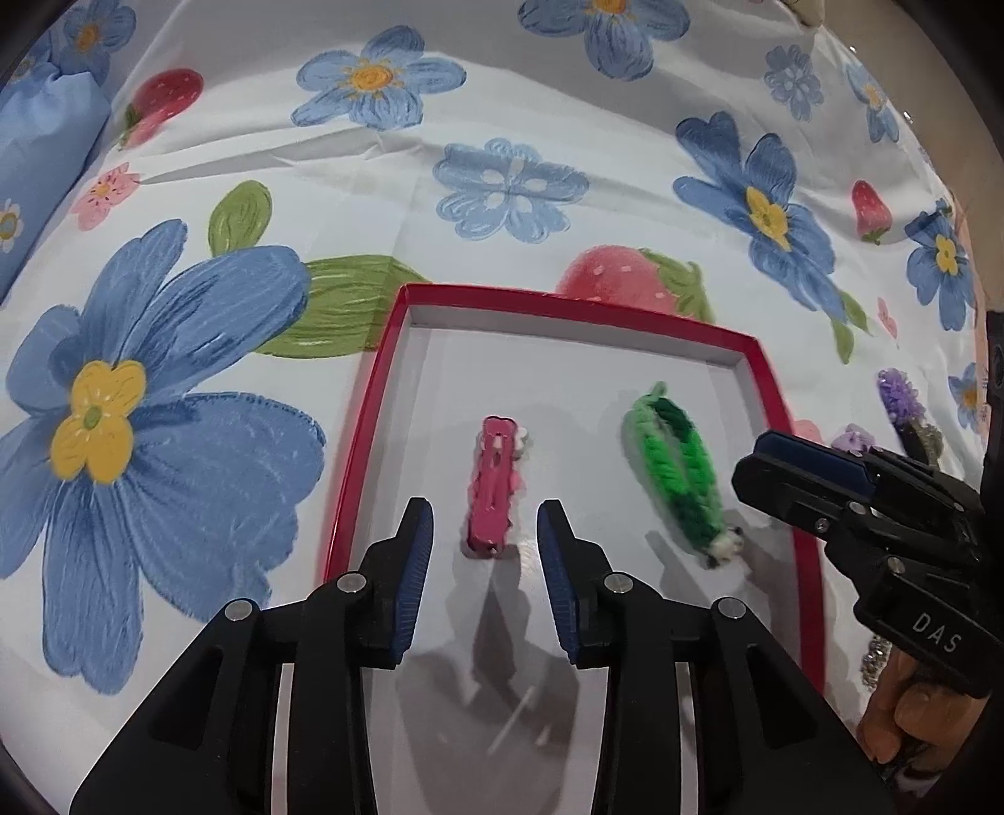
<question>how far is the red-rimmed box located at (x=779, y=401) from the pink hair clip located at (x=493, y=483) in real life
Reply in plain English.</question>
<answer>About 16.5 centimetres.</answer>
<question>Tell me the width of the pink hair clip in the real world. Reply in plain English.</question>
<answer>1.9 centimetres or so.</answer>
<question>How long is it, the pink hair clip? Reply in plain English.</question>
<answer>Best guess, 6.0 centimetres.</answer>
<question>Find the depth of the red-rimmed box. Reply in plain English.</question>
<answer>Somewhere near 17.0 centimetres.</answer>
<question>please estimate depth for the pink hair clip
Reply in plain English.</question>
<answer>Somewhere near 15.3 centimetres.</answer>
